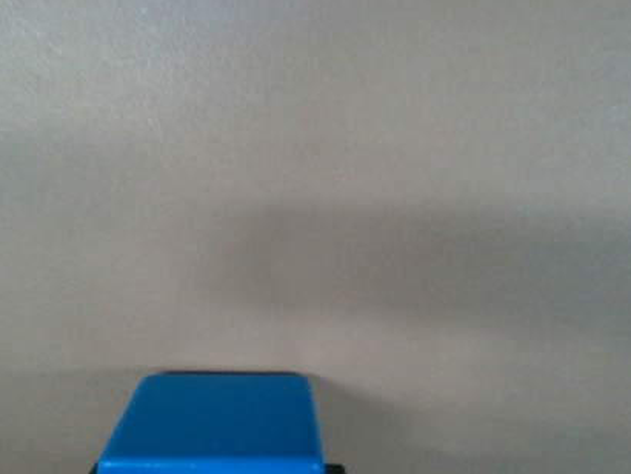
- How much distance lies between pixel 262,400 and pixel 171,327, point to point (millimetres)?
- It comes to 34 millimetres.
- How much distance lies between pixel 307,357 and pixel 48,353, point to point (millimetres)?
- It comes to 72 millimetres.
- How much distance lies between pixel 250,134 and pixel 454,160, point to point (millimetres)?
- It comes to 51 millimetres.
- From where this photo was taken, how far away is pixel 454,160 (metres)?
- That's 0.152 metres.
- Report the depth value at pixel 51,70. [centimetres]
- Depth: 14.6 centimetres.
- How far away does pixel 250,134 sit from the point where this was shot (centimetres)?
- The depth is 15.0 centimetres.
